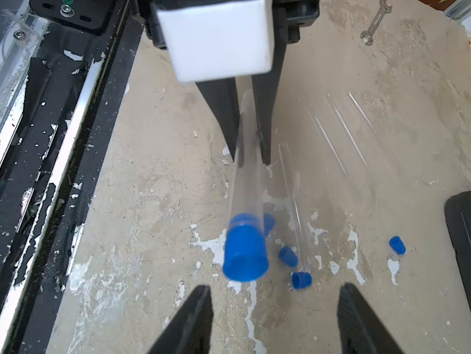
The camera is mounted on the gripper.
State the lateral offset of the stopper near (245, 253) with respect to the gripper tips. 0.010 meters left
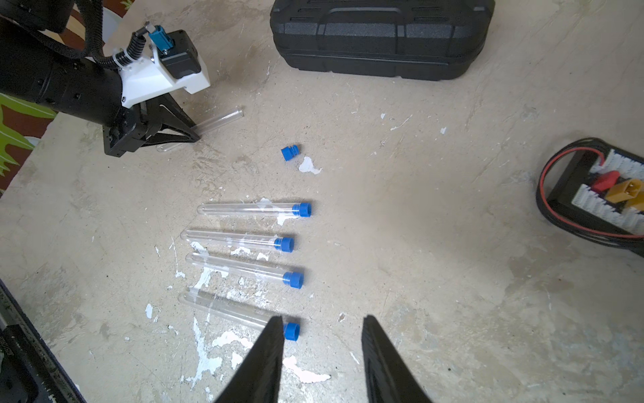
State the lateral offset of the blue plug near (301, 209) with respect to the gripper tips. 0.024 meters left
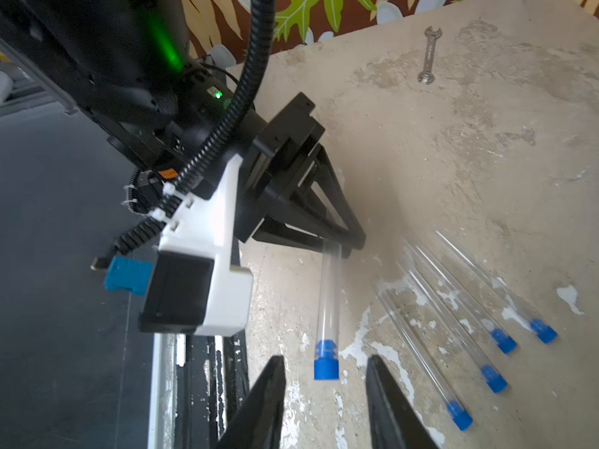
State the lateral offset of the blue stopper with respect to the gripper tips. 0.171 meters right
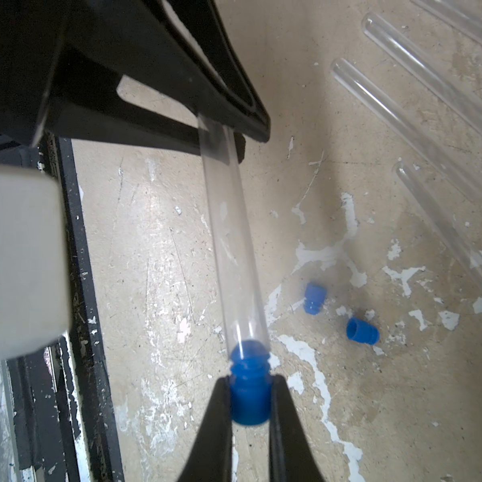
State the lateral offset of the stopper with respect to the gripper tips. 0.001 meters right
